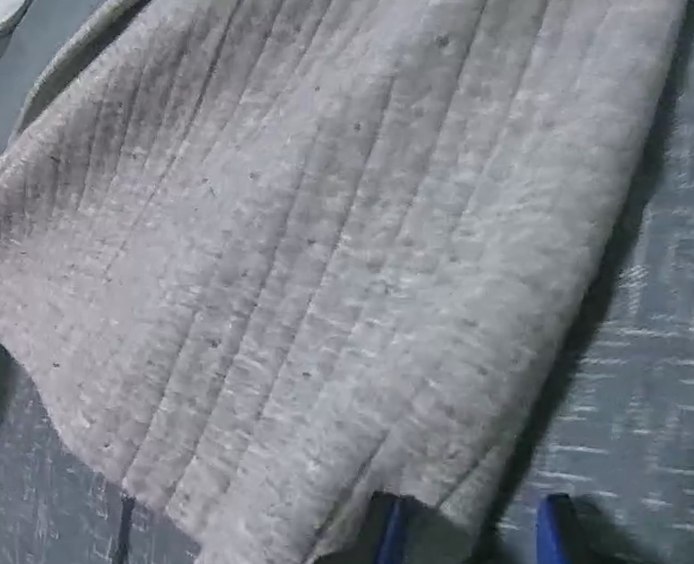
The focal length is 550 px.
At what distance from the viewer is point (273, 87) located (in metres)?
0.210

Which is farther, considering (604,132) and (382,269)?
(382,269)

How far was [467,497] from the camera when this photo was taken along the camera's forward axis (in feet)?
0.364

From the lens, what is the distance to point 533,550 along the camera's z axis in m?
0.103

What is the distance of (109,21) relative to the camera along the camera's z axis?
0.438 meters

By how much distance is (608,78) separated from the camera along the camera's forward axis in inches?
4.87

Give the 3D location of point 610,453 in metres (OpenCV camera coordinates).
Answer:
(0.053, 0.035, 0.099)

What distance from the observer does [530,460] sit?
0.110 meters

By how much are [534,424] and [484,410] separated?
0.012m

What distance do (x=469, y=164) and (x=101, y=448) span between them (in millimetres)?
157

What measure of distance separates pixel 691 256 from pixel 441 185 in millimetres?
68

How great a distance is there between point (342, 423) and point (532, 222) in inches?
2.56

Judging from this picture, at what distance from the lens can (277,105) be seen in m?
0.202

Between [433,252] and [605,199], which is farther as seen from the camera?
[433,252]

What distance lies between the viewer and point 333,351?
5.64 inches

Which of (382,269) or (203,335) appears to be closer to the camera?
(382,269)

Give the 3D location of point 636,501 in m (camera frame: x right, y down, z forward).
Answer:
(0.057, 0.044, 0.093)

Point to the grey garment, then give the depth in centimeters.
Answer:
(338, 160), 16.2 centimeters
